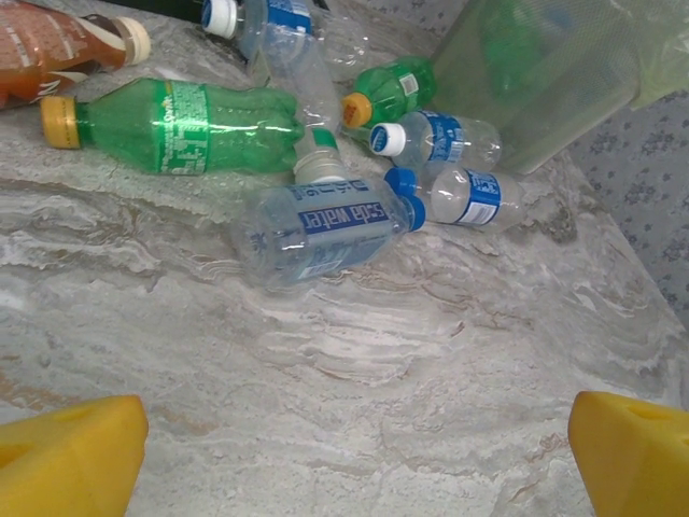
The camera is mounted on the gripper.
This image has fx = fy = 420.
Question: In the photo, does the blue-labelled bottle located at x=297, y=232 lie right or left of the blue label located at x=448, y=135?
Answer: left

Question: what side of the gripper is the green bottle located at x=164, y=126 on, horizontally speaking, in this image?
Answer: left

Question: If someone slid the green bottle located at x=164, y=126 over to the blue-labelled bottle located at x=297, y=232, would it travel up or down in the frame?
Answer: down

